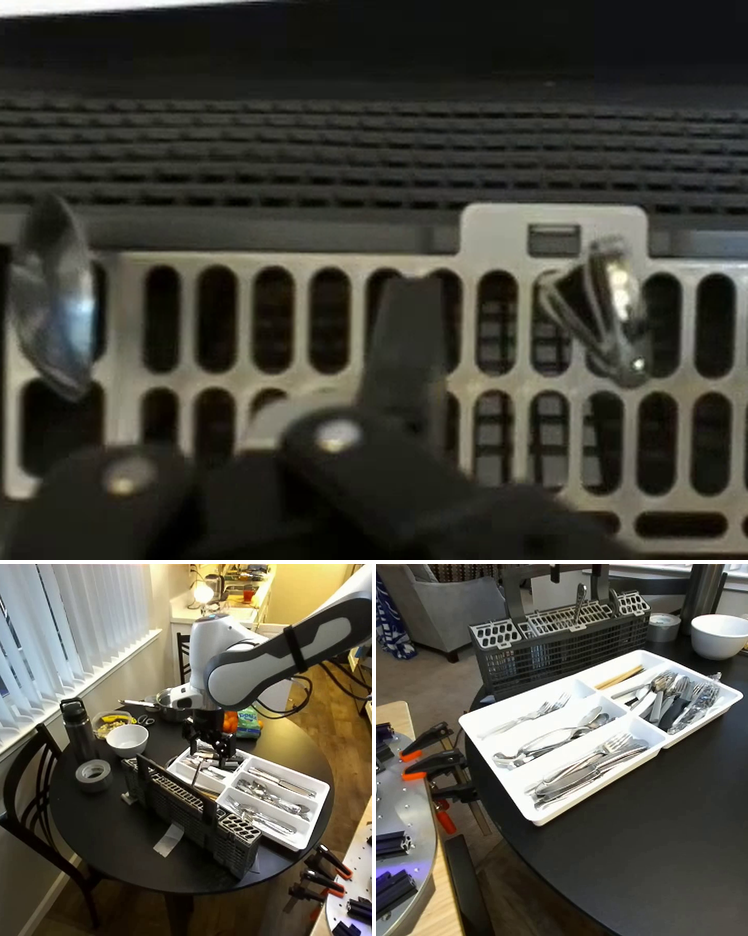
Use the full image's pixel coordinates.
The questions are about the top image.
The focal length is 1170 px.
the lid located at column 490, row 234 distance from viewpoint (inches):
10.2
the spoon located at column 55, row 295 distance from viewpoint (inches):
8.5
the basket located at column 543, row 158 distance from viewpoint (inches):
12.2
